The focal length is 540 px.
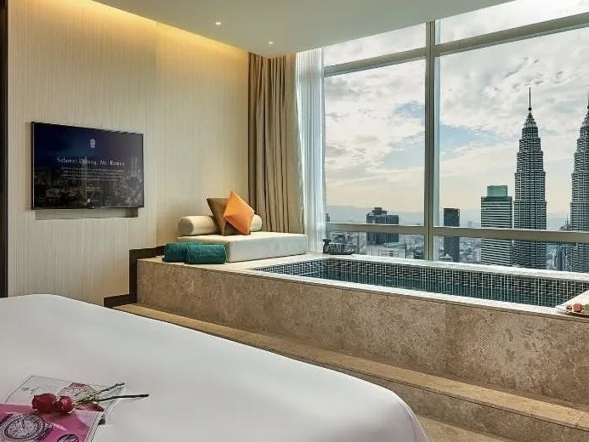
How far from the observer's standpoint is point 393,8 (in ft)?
15.3

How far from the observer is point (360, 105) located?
19.8 ft

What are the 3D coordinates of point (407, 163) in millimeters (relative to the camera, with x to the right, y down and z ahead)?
(1163, -594, 5652)

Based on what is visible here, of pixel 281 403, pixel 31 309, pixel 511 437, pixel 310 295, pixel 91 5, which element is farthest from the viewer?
pixel 91 5

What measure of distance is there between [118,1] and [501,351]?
3.89 meters

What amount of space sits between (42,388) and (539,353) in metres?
2.33

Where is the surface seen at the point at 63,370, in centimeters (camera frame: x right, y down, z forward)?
(-60, 39, 134)

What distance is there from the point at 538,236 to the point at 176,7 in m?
3.72

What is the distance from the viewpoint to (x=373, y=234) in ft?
19.3

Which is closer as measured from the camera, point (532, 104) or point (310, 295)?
point (310, 295)

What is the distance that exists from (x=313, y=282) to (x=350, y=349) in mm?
506

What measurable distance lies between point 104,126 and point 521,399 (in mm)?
3917

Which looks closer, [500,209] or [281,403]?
[281,403]

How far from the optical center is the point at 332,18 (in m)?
4.89

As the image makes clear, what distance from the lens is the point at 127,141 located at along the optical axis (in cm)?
495

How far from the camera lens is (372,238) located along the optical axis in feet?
19.4

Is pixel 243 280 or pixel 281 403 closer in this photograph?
pixel 281 403

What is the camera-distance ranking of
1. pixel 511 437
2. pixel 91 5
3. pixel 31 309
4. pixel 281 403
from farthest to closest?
1. pixel 91 5
2. pixel 511 437
3. pixel 31 309
4. pixel 281 403

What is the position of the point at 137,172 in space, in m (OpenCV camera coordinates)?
(-1.51, -0.47, 5.04)

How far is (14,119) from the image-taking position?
4070 mm

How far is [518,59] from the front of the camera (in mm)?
5015

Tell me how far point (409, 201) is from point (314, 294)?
240 cm

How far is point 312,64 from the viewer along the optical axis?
6.15 metres
